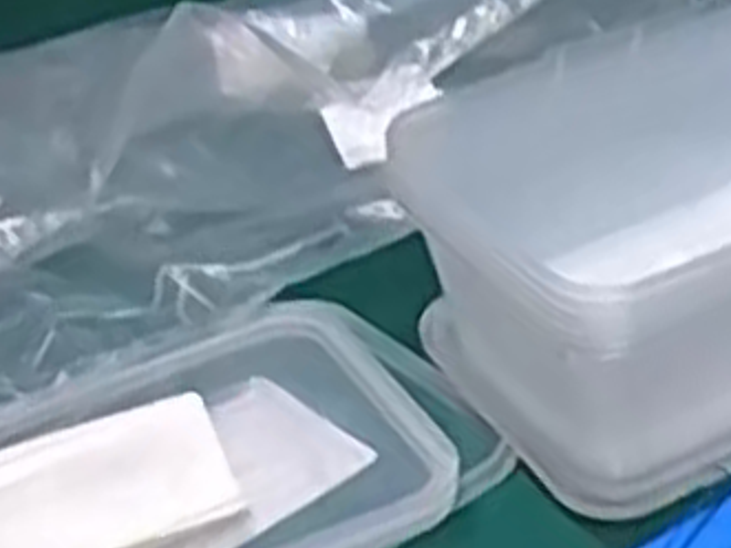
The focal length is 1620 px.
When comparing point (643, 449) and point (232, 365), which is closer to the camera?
point (643, 449)

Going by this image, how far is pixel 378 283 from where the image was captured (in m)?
0.537

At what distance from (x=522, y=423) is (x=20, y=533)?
0.494 ft

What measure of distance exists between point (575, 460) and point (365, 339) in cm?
8.4

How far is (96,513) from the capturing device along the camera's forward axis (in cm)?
45.7

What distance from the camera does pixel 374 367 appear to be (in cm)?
51.1

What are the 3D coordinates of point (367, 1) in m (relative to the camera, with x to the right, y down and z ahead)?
(0.001, -0.120, 0.715)

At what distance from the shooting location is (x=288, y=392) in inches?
20.01

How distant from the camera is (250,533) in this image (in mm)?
458

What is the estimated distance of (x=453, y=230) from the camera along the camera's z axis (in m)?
0.508

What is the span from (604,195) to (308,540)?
15.9 cm

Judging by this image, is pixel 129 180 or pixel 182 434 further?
pixel 129 180

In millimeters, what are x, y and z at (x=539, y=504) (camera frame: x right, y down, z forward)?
(52, 69, 483)

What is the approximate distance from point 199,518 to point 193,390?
0.199 ft

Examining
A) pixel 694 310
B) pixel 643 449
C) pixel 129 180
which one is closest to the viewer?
pixel 694 310

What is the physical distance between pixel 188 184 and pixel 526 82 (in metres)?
0.161

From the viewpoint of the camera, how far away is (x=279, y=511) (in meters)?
0.463

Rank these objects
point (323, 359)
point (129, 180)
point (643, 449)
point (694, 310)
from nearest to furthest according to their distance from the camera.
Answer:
point (694, 310), point (643, 449), point (323, 359), point (129, 180)

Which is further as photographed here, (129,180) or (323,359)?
(129,180)

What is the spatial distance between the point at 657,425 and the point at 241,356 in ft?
0.452

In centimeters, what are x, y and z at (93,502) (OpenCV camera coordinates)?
(-7.7, 6.5, 46.1)

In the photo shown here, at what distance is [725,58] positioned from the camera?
53.0cm

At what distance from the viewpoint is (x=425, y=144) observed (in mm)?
491
